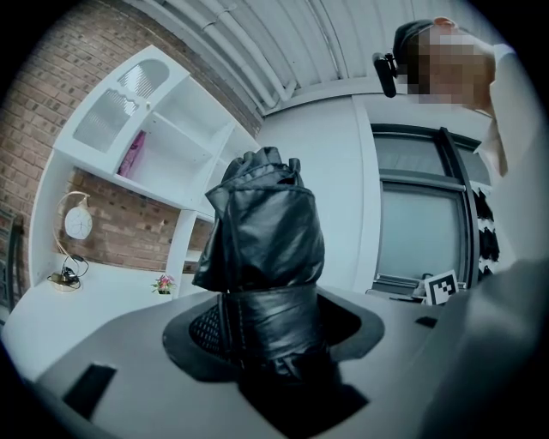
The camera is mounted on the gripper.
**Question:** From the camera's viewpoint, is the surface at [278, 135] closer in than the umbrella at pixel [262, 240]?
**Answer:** No.

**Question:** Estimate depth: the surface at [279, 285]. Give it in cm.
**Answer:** 7.7

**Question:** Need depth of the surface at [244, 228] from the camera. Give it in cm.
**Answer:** 8.0

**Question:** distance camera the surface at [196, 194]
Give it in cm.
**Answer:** 59.8

